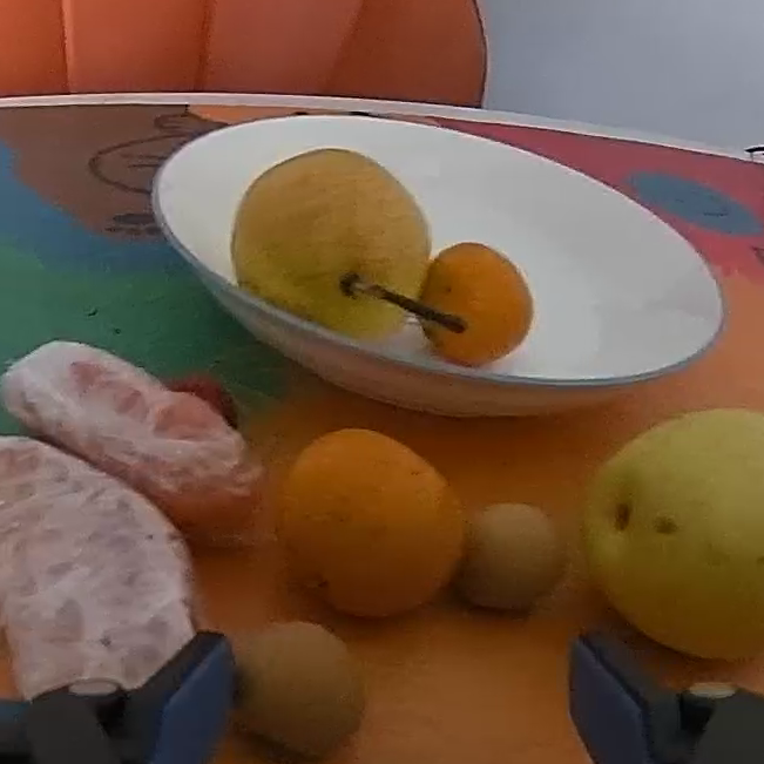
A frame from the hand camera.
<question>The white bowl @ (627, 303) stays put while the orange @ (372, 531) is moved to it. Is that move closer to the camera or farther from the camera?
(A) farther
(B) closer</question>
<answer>A</answer>
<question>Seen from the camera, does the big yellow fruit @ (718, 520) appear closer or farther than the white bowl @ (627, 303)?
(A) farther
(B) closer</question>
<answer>B</answer>
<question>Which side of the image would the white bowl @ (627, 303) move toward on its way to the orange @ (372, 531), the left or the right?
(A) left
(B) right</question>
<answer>A</answer>
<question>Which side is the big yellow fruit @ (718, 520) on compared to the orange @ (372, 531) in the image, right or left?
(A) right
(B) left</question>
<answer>A</answer>
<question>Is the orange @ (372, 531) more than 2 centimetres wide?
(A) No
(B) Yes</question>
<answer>B</answer>
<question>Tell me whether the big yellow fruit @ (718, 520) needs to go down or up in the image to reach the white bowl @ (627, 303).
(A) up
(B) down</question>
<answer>A</answer>
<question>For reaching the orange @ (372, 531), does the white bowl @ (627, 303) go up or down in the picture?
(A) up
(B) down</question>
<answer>B</answer>
